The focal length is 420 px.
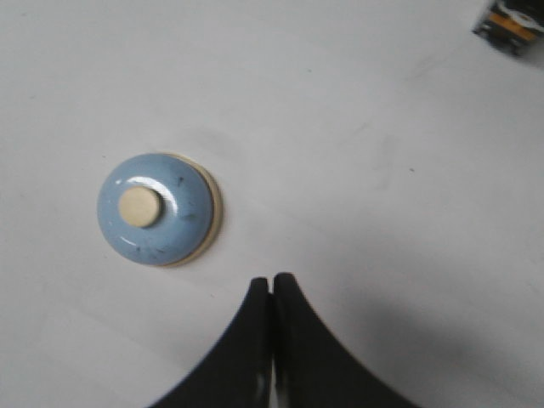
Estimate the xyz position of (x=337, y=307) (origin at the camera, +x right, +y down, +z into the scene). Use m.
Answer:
(0.038, 0.063, 0.235)

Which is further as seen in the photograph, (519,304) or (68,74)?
(68,74)

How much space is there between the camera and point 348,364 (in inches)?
2.86

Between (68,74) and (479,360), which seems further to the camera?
(68,74)

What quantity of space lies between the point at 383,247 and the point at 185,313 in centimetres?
11.8

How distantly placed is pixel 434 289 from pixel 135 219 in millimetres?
164

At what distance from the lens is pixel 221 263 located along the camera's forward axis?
0.240 metres

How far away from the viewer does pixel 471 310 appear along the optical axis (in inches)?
9.12

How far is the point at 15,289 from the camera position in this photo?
0.242 m

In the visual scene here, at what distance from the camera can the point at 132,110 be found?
0.251 m

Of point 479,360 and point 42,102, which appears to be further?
point 42,102

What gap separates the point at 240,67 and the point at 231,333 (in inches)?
7.72

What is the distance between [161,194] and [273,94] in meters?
0.090

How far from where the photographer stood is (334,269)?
0.237 metres

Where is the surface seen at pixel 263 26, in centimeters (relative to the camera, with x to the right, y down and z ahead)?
(-0.3, -10.0, 25.2)

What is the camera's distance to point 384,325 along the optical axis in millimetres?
233

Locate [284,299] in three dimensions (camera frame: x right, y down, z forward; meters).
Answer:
(0.003, 0.024, 0.097)

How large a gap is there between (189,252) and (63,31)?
15.9 centimetres

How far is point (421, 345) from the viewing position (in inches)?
9.11

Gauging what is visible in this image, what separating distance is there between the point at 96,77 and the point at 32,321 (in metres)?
0.146

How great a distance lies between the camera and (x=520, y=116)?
0.786 ft
